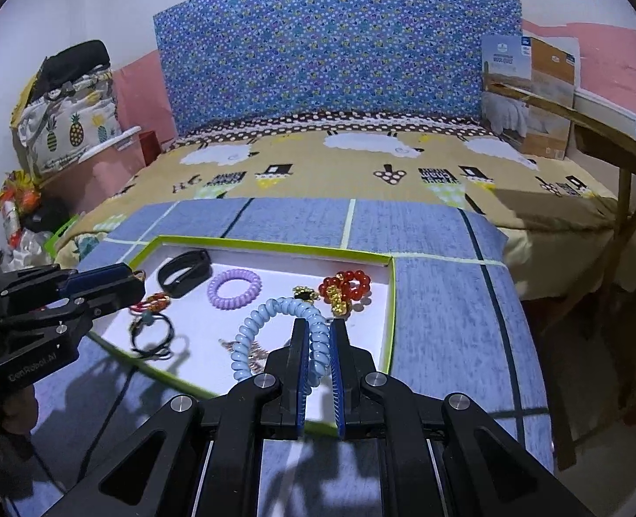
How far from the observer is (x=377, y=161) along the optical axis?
2.319 ft

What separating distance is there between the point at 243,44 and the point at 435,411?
4.903ft

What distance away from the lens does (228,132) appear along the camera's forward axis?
1.132 m

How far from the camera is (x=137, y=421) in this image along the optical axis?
0.148m

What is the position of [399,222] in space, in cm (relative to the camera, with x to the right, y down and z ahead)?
(10.2, -4.5, 32.6)

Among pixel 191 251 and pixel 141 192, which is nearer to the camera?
pixel 191 251

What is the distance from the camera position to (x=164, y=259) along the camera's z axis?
1.002 ft

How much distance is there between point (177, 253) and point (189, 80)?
1.362 metres

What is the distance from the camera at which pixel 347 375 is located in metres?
0.077

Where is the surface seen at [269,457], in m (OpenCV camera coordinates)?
(-0.031, 0.127, 0.136)

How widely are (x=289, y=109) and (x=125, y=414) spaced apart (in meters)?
1.382

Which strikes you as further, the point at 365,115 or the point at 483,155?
the point at 365,115

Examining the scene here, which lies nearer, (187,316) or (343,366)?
(343,366)

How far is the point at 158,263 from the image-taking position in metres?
0.299

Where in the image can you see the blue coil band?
(275,329)

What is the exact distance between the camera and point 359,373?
0.258 ft

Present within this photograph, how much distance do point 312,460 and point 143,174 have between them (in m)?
1.106

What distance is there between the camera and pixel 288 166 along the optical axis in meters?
0.717
